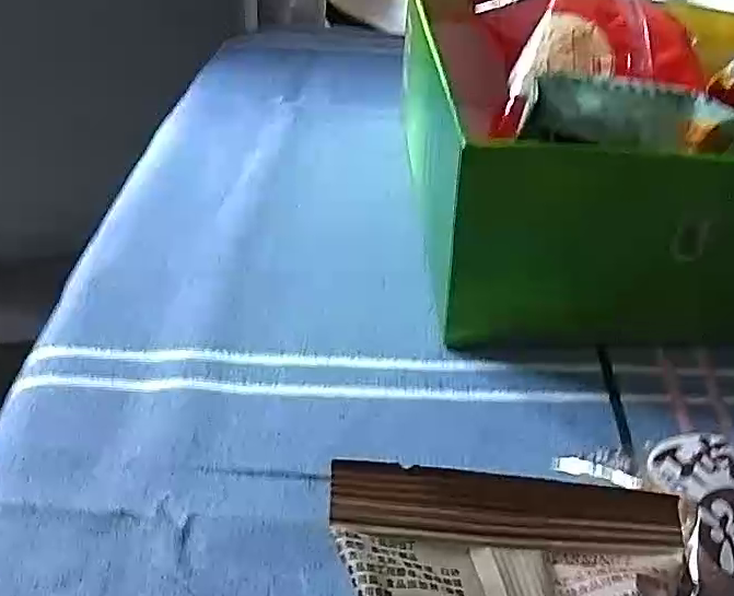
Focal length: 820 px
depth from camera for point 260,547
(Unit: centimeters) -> approx. 18.8 centimeters
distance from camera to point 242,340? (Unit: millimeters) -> approx. 251 millimeters
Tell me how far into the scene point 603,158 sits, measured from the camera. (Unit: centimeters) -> approx. 21.3 centimeters
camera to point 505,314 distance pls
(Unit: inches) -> approx. 9.6 inches
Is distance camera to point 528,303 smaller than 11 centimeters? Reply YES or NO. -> NO
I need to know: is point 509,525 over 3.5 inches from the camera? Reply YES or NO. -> YES
